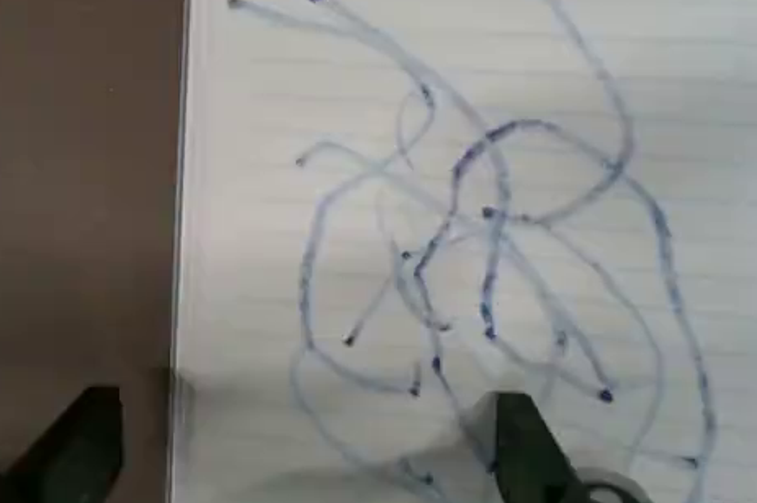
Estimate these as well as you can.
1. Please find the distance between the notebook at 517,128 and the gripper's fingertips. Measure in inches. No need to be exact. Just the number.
3
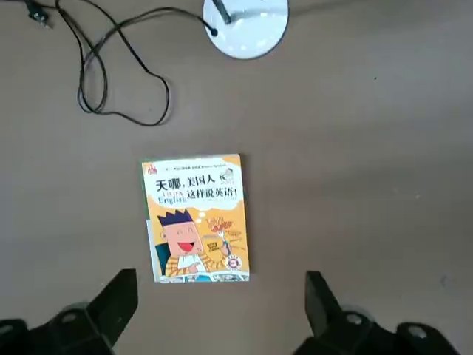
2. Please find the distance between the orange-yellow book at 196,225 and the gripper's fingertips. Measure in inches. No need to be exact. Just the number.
15
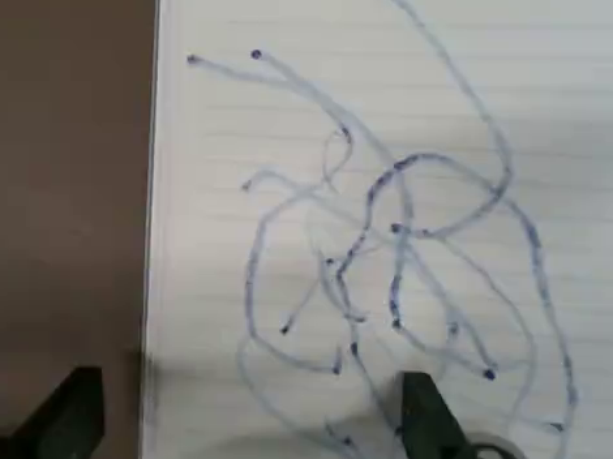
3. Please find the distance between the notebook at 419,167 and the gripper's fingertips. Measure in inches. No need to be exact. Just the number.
3
